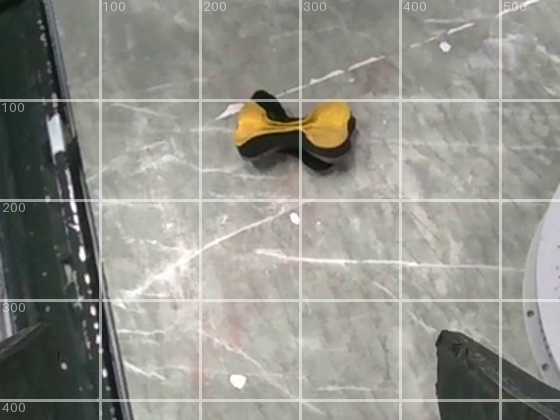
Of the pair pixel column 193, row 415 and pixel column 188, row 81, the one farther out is pixel column 188, row 81.
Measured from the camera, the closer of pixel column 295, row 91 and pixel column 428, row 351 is pixel column 428, row 351.
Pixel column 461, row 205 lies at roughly 40.4 centimetres from the camera.
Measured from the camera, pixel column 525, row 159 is 40.2 centimetres away.
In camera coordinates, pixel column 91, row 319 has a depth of 44.0 centimetres.
